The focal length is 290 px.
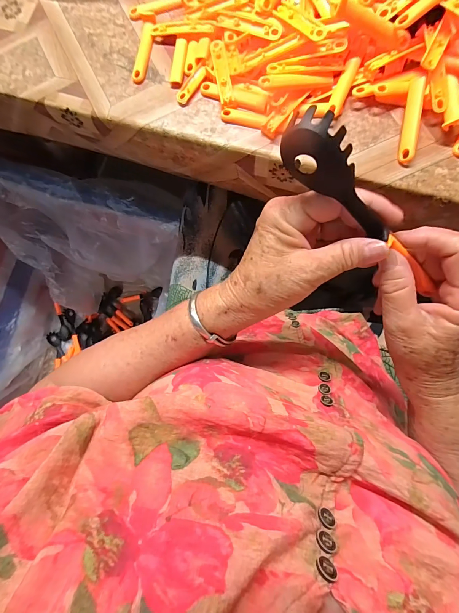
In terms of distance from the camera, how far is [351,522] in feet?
0.577

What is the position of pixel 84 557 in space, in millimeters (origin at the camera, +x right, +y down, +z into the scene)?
(-64, 111, 129)

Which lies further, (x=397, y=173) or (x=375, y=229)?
(x=397, y=173)

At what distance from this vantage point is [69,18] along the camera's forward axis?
35.0 centimetres

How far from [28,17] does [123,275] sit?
1.871ft

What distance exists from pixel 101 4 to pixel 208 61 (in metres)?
0.166

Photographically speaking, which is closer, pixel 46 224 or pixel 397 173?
pixel 397 173

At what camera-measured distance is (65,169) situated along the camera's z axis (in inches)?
42.88

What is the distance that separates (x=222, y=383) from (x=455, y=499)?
186 millimetres

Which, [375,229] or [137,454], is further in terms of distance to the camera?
[375,229]

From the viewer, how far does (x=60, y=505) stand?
0.507ft

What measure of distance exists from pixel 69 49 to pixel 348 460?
50.8 centimetres

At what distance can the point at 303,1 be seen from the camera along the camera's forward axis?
29.3 centimetres

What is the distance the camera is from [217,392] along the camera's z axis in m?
0.217

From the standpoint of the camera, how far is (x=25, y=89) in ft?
1.130

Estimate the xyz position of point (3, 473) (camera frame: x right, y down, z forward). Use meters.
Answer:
(-0.115, 0.085, 0.149)

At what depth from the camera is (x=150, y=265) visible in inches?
32.31

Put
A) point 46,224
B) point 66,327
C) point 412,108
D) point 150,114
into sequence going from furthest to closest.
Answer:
point 66,327, point 46,224, point 150,114, point 412,108

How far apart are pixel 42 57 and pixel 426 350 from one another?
0.511 meters

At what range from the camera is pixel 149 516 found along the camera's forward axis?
0.152 metres

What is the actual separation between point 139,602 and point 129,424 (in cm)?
8.2

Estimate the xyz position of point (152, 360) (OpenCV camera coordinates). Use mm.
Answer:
(-65, 46, 249)

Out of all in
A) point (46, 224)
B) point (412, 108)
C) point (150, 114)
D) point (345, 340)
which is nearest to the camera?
point (412, 108)
